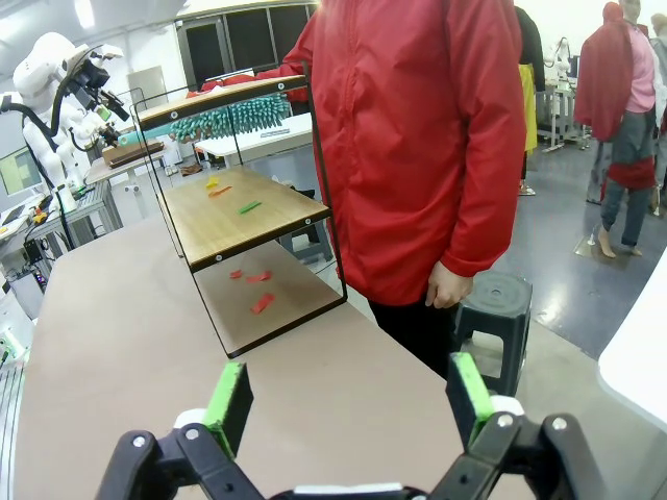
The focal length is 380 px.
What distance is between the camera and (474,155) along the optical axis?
0.505 meters

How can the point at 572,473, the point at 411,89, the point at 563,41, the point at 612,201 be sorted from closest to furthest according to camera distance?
the point at 572,473, the point at 411,89, the point at 612,201, the point at 563,41

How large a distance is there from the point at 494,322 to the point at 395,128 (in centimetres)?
83.4

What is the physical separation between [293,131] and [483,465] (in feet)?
6.796

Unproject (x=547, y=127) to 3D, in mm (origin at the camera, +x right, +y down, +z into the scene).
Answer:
(2625, -1621, 3894)

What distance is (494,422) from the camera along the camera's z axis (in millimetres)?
93

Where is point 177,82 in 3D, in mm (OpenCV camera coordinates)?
(-2707, -3061, 5612)

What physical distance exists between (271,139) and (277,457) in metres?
1.764

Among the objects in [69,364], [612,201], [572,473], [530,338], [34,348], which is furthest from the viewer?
[612,201]

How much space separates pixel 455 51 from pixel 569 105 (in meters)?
4.495

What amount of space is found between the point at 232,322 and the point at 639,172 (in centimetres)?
205.1

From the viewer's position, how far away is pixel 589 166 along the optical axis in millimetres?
3074

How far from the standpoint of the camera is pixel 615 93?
4.520 feet

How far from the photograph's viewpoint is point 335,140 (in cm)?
62.4

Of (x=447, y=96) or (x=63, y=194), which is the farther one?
(x=63, y=194)

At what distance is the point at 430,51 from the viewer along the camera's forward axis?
0.451 m

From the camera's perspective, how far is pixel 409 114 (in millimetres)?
502

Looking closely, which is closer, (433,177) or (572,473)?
(572,473)

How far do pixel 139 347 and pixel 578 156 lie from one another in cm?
429.1

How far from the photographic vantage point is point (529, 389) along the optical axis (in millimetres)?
1225

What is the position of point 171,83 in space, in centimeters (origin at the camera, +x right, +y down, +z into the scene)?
(-279.1, -301.6, 553.6)

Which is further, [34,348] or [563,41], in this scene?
[563,41]

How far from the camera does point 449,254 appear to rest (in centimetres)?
59.7
